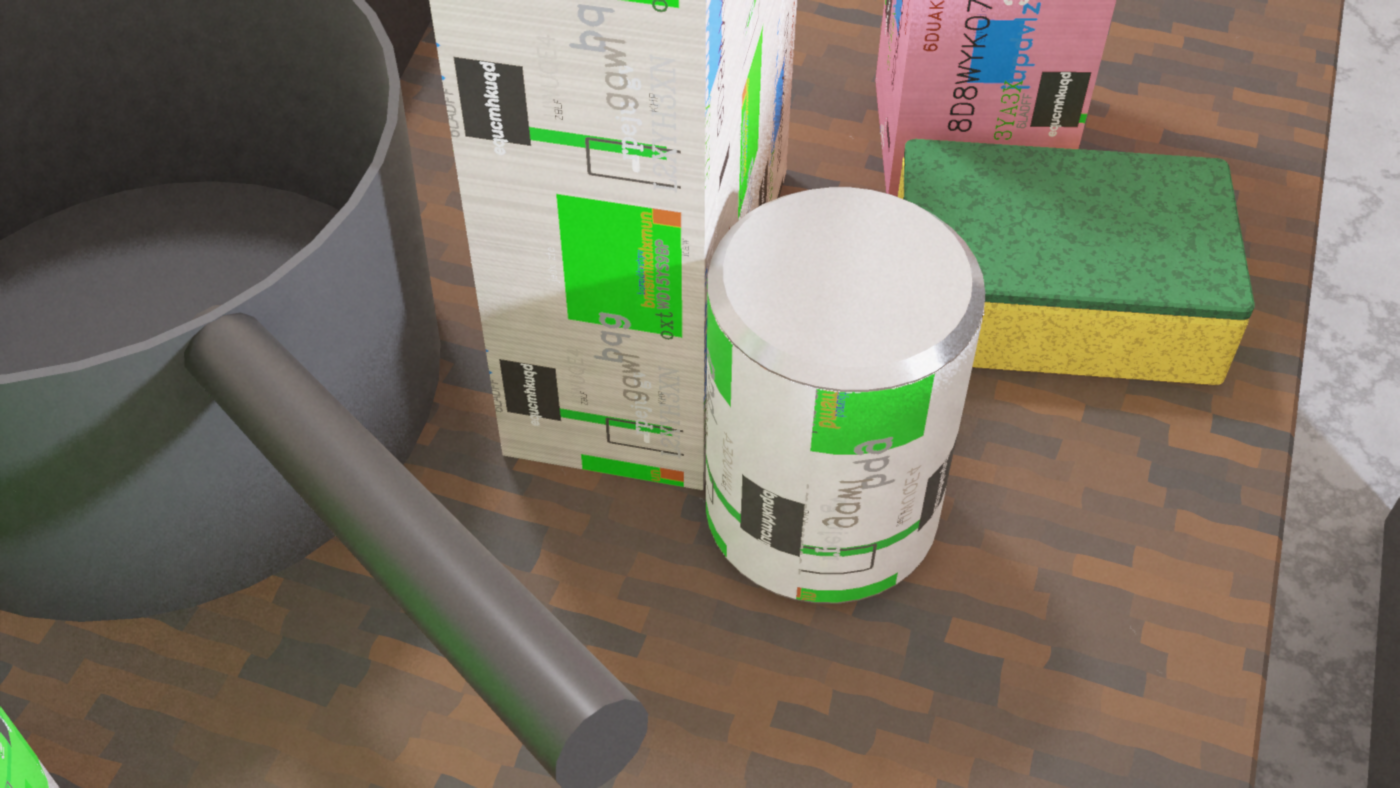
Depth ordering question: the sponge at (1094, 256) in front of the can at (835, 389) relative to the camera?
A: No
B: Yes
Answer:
A
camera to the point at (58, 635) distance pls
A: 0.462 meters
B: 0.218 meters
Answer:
A
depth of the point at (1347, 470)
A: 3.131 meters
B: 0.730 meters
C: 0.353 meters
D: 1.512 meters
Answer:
D
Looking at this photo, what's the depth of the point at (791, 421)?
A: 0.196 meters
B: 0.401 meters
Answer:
B
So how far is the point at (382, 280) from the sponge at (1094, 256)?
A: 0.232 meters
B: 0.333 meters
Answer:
A
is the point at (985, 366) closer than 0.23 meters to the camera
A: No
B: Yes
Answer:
A
